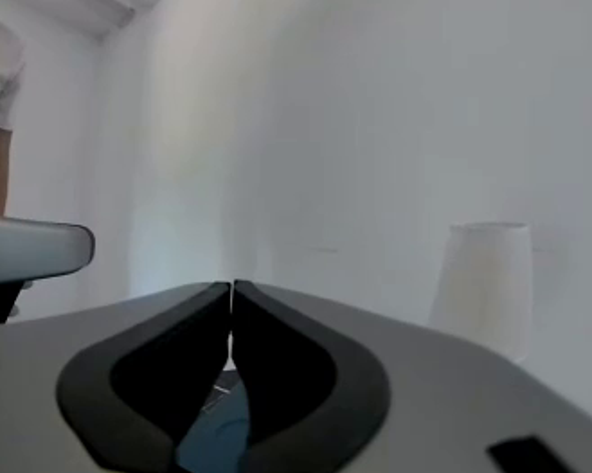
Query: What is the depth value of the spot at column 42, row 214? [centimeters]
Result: 99.7 centimeters
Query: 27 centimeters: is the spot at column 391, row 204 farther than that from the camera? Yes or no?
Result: yes
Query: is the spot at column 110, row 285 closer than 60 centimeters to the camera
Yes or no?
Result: no
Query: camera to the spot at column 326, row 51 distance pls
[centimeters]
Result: 59.5 centimeters
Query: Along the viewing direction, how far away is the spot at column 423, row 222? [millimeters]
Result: 585 millimeters
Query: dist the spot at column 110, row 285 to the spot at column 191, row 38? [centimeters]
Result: 110.6 centimeters
